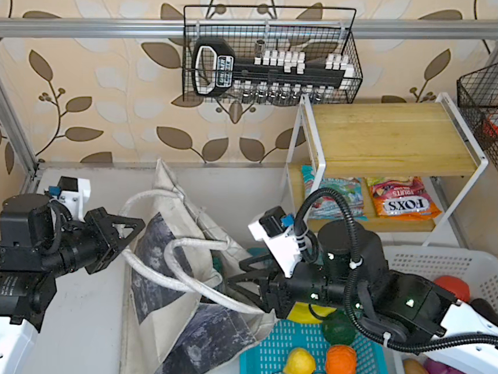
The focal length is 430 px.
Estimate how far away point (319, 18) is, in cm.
93.3
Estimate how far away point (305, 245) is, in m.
0.58
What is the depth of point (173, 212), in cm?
80.8
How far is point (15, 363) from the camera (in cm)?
46.4
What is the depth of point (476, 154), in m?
0.76
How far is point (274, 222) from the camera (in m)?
0.57
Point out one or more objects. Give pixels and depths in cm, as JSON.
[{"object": "black tool in basket", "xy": [215, 71], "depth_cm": 85.4}, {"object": "orange Fox's candy bag", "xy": [396, 198], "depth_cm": 90.6}]
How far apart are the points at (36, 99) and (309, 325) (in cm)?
86.7
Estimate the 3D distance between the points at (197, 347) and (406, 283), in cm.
40.8
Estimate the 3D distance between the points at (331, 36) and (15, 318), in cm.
83.4
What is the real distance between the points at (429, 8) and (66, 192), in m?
0.85
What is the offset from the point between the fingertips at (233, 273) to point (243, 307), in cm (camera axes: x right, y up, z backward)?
1.6, -5.4, -0.7
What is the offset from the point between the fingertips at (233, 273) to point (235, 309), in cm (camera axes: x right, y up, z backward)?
0.2, -5.7, -0.7
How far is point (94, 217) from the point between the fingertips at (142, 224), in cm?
10.8
